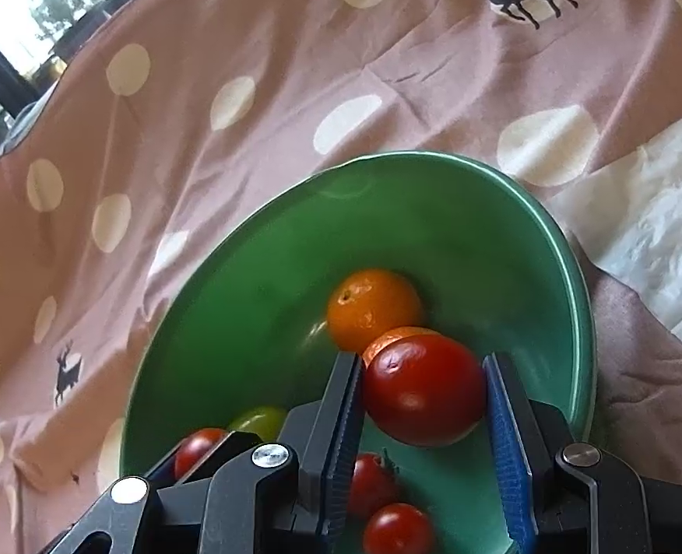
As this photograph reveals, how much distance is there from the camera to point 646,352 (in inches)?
6.34

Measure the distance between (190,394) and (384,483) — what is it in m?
0.110

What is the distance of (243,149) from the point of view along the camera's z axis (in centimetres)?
45.8

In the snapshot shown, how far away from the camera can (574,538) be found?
63 millimetres

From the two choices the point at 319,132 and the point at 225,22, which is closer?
the point at 319,132

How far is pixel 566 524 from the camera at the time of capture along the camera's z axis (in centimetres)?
6.4

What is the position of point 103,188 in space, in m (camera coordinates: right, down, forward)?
(-0.298, -0.101, 0.535)

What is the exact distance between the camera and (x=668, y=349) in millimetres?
156

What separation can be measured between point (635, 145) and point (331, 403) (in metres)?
0.218

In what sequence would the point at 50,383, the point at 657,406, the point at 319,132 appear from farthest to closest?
the point at 50,383 > the point at 319,132 > the point at 657,406

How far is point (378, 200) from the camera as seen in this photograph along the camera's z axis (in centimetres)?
21.8

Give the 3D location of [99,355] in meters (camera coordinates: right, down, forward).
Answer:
(-0.240, 0.079, 0.427)

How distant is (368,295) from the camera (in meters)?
0.214

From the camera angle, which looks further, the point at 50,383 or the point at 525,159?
the point at 50,383

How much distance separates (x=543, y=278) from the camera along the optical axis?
154 mm

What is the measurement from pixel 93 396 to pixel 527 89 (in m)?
0.407

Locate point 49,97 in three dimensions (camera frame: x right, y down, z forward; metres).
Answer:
(-0.419, -0.233, 0.548)

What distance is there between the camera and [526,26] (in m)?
0.331

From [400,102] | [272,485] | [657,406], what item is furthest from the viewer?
[400,102]

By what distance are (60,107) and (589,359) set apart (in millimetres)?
673

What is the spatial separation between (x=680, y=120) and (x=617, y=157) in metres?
0.051

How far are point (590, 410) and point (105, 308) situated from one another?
0.481m

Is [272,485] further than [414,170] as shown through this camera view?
No
